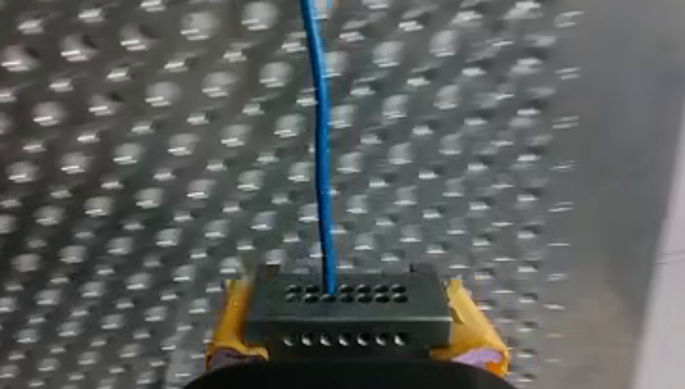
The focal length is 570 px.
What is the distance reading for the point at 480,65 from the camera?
8.08 inches

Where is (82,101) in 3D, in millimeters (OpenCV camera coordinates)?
(-90, -32, 197)

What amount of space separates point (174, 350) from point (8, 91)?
13.6 centimetres

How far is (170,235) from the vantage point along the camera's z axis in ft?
0.760

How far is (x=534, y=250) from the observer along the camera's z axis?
255mm

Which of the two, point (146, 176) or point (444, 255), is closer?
point (146, 176)

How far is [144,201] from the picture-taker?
22.2 cm

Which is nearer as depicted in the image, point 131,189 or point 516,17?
point 516,17

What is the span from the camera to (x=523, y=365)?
0.979ft

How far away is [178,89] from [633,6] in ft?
0.519

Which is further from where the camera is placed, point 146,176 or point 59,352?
point 59,352

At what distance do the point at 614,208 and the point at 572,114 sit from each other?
5.4cm

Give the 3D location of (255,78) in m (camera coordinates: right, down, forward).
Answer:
(-0.030, -0.040, 0.199)

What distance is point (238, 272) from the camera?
0.246 m

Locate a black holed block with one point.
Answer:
(350, 308)

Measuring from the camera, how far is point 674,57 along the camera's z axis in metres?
0.210

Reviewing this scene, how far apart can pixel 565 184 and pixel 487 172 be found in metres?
0.034

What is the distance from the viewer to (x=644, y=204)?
24.6cm
